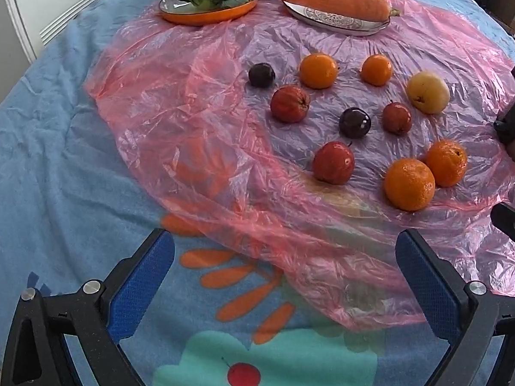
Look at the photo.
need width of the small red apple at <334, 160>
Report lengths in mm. 33 millimetres
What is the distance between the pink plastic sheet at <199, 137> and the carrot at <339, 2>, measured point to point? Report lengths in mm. 321 millimetres
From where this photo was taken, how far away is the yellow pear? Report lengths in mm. 256 millimetres
